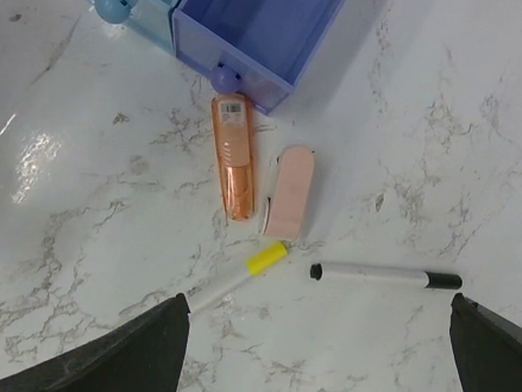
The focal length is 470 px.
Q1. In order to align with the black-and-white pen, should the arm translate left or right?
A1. Right.

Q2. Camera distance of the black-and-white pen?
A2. 35.8 centimetres.

